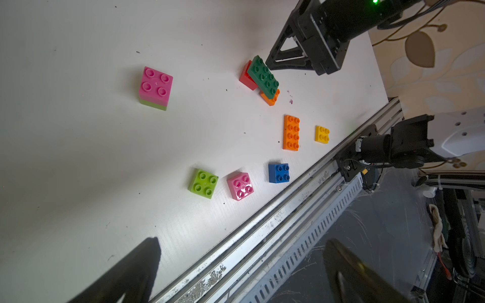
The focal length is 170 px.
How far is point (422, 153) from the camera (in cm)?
30.7
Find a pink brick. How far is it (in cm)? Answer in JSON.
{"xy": [241, 188], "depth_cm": 26.2}
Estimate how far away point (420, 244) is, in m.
0.564
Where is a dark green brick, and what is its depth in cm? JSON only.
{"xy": [258, 71], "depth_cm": 28.0}
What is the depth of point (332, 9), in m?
0.169
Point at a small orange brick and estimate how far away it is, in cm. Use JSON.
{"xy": [292, 121], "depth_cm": 32.9}
